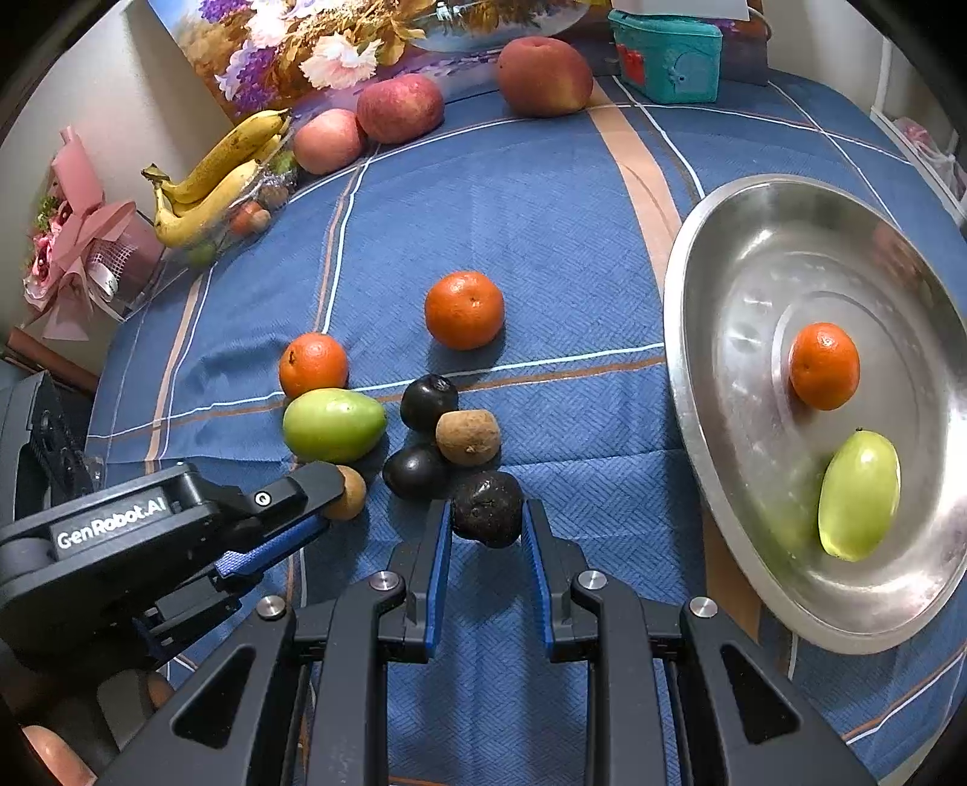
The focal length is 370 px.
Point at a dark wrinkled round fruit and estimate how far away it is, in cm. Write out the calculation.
Pixel: (486, 508)
Edges: (487, 470), (487, 546)
Apparent size = 546 − 470 = 76 px
Real size ≈ 2.6 cm
Depth = focal length × real size ÷ apparent size = 370 × 2.6 ÷ 76 = 12.7 cm
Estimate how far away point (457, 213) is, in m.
0.208
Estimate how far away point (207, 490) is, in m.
0.085
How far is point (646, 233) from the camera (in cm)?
16.4
